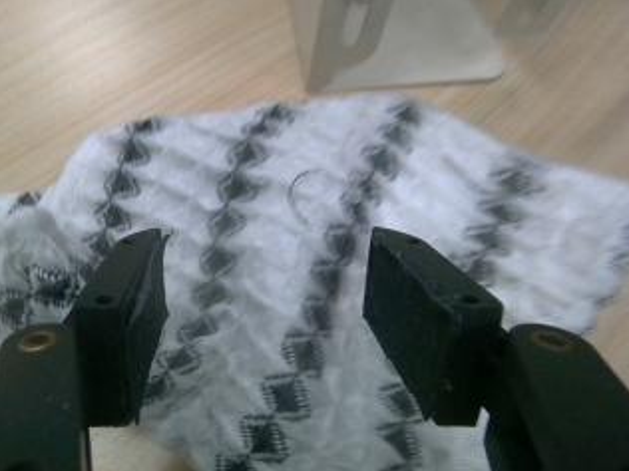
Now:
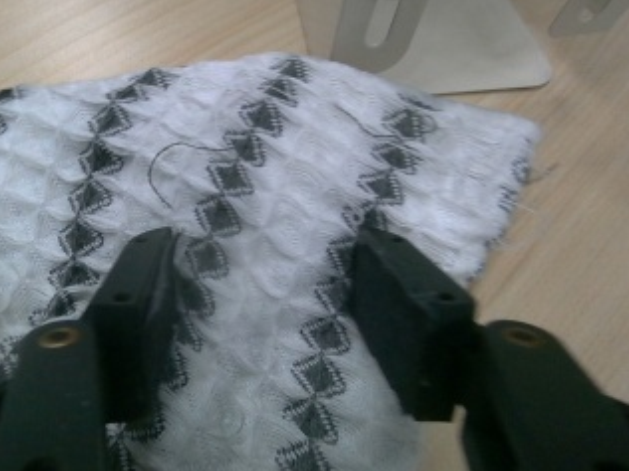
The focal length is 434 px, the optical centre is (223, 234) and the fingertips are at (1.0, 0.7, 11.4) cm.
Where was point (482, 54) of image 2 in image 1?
[446, 52]
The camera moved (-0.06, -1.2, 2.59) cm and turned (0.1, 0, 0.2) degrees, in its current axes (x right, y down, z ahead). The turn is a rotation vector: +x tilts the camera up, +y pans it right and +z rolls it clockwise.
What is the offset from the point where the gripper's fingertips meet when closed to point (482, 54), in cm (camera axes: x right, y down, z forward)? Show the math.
In image 1: (446, 52)
Lens distortion: small
Corrected for the turn = (446, 52) rotated by (-0.1, 0, -0.2) degrees = (445, 52)
Shift in x = 445 - 482 = -37 px
Pixels from centre = 445 - 223 = 222 px
Depth = (focal length × move right - pixels from centre × move ahead) / shift = (434 × (-0.06) - 222 × 2.59) / (-37) = (-26.04 - 574.98) / (-37) = -601.02 / (-37) = 16.2 cm
Right of the camera ≈ 9.8 cm
Down from the camera ≈ -6.8 cm
From the fingertips = (right, down, depth) - fingertips = (9.8, -6.8, 16.2) - (1.0, 0.7, 11.4) = (8.8, -7.5, 4.8) cm
Between the fingers? no
